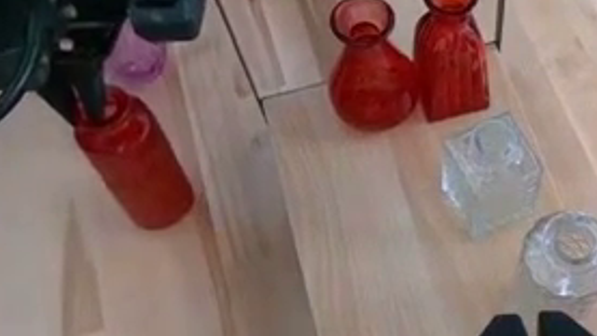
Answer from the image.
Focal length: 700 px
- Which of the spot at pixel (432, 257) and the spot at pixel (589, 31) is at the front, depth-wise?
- The spot at pixel (432, 257).
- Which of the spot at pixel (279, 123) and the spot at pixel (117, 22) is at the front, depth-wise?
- The spot at pixel (117, 22).
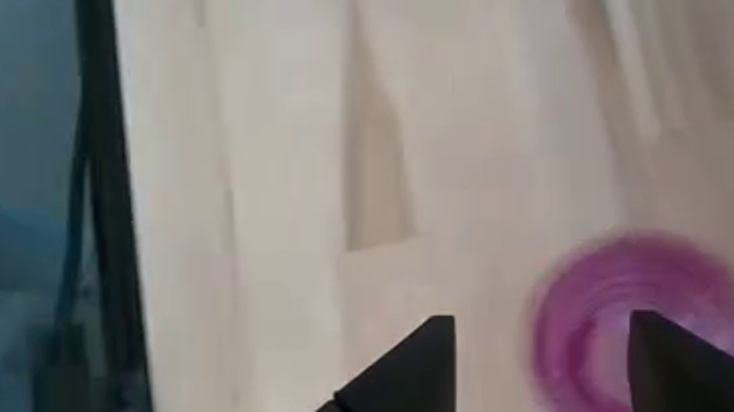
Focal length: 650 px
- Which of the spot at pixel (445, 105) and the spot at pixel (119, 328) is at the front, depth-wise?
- The spot at pixel (445, 105).
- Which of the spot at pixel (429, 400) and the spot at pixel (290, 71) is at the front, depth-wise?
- The spot at pixel (429, 400).
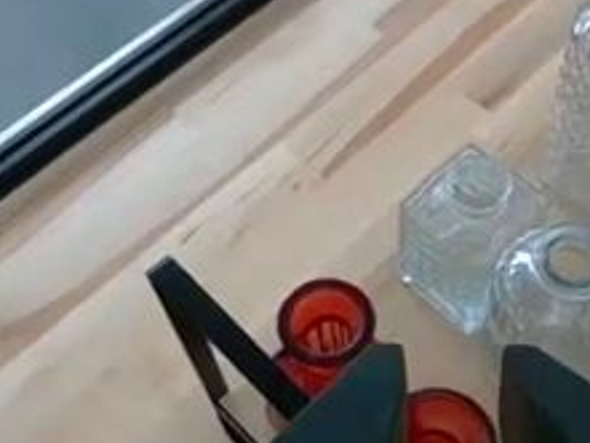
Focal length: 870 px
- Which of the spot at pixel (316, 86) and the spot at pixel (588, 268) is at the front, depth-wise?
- The spot at pixel (588, 268).
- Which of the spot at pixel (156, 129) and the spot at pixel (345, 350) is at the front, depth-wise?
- The spot at pixel (345, 350).
